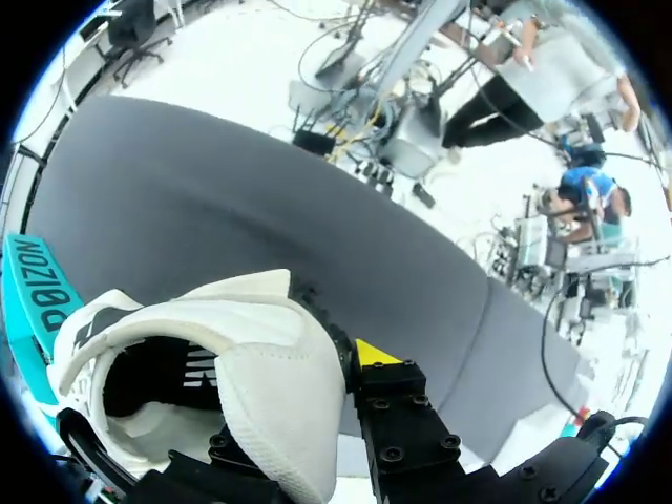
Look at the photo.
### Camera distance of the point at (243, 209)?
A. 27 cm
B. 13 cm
A

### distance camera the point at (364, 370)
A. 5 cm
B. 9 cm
B

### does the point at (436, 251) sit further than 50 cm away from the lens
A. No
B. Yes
A

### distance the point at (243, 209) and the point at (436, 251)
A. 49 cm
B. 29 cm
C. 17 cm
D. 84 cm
B

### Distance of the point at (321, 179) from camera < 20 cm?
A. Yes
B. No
B

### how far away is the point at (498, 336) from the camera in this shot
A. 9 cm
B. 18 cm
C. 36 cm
C

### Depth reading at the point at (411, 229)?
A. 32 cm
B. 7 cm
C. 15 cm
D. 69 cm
A

